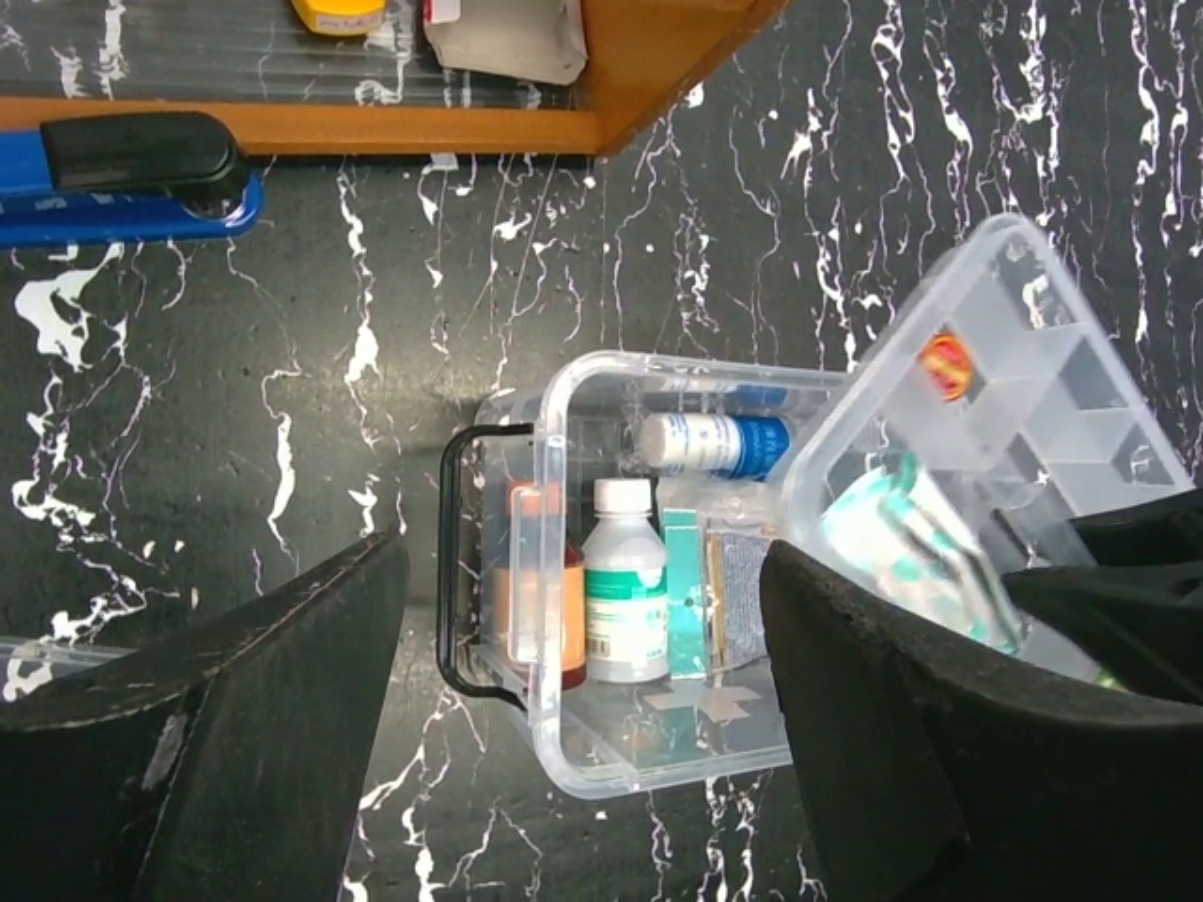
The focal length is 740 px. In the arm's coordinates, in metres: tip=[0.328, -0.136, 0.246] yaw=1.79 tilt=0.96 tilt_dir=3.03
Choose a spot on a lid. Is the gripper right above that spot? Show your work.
Lid: at (615, 497)
Going straight down, the gripper lands at: (390, 502)
Error right in the picture ≈ 0.105 m
Error up in the picture ≈ 0.002 m
Picture right, in the arm's axes = (cos(yaw), sin(yaw)) = (cos(1.79), sin(1.79)) = (-0.217, 0.976)
Picture up, in the arm's axes = (-sin(yaw), cos(yaw)) = (-0.976, -0.217)
Move = error right * picture right + error up * picture up = 0.105 * (-0.217, 0.976) + 0.002 * (-0.976, -0.217) = (-0.025, 0.102) m
Goal = tip + move = (0.328, -0.136) + (-0.025, 0.102) = (0.303, -0.034) m
Distance to move = sqrt((-0.025)^2 + 0.102^2) = 0.105 m
Lined up (within 0.02 m)? 0.105 >= 0.02, so no
